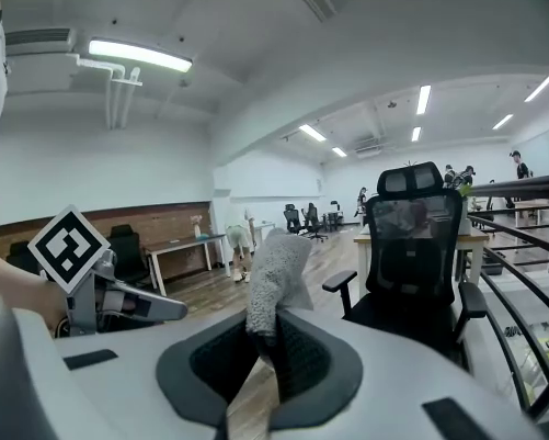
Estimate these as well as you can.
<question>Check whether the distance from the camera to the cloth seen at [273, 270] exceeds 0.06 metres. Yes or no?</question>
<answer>yes</answer>
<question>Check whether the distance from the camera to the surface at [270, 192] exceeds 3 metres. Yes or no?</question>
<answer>yes</answer>
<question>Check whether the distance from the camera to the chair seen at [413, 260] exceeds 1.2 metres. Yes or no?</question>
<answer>no</answer>
